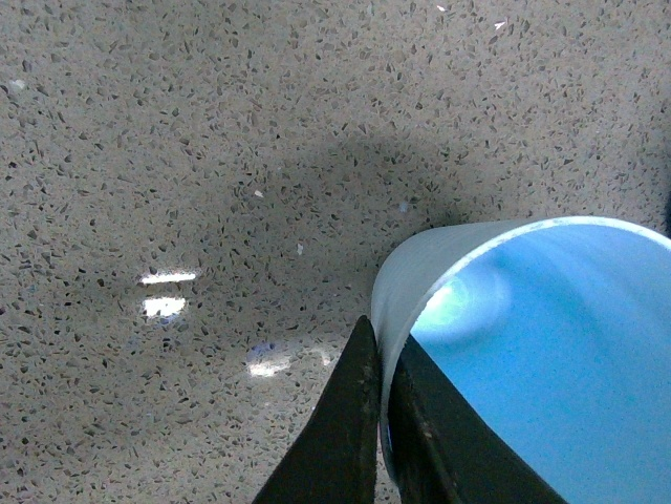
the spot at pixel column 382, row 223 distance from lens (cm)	16.2
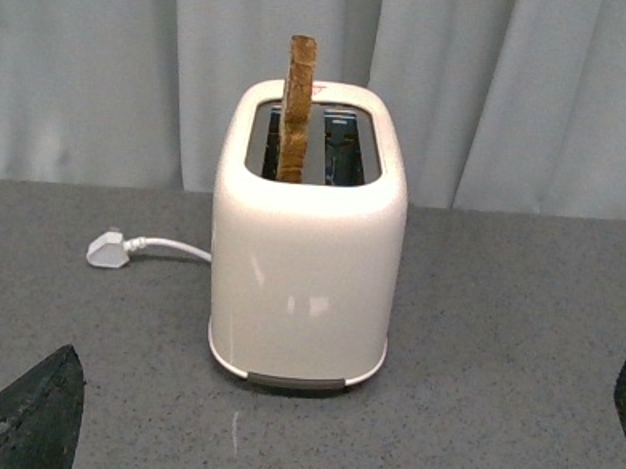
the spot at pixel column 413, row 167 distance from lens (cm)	71.5
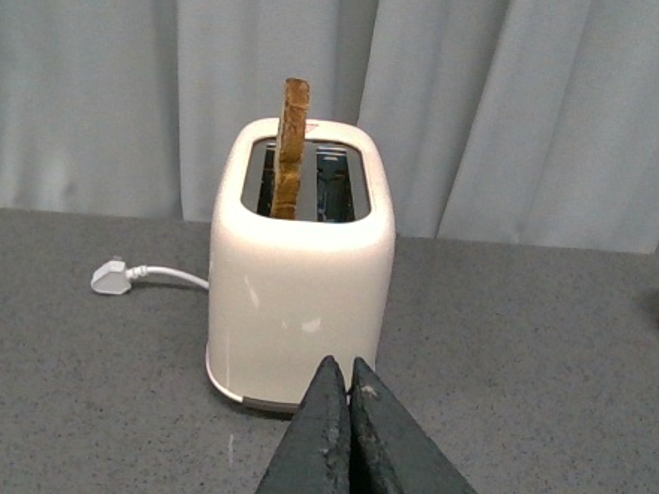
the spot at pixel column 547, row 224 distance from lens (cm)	72.8
